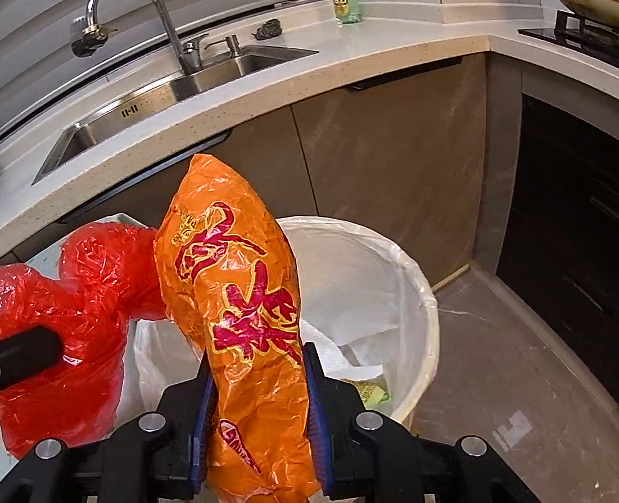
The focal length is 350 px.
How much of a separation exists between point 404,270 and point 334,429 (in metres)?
0.219

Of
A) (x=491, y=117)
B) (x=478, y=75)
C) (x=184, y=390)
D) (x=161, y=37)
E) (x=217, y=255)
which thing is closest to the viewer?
(x=184, y=390)

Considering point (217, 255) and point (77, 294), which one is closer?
point (217, 255)

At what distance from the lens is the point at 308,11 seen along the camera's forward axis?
93.0 centimetres

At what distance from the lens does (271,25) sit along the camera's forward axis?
0.849 meters

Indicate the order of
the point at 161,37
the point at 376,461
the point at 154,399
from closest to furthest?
1. the point at 376,461
2. the point at 154,399
3. the point at 161,37

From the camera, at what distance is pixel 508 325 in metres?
0.947

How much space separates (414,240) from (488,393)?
0.477m

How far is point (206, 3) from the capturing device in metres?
0.824

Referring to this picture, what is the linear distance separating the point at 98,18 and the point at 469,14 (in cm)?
100.0

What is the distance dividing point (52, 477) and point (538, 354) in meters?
1.132

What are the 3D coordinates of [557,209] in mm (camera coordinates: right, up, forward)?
(598, 107, 676)

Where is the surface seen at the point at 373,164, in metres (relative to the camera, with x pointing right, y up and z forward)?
(0.126, 0.168, 0.657)

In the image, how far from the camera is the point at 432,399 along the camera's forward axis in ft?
2.786

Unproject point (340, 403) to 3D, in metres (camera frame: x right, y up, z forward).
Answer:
(0.009, -0.041, 0.087)

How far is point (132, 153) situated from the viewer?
1.388 ft

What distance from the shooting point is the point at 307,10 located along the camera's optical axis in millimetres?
928

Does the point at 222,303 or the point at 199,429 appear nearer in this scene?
the point at 199,429

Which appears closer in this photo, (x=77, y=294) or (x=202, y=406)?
(x=202, y=406)

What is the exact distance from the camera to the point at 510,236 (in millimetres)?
872

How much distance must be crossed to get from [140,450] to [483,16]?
1.071 m

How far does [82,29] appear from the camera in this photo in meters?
0.496

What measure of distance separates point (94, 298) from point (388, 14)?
1.018 meters
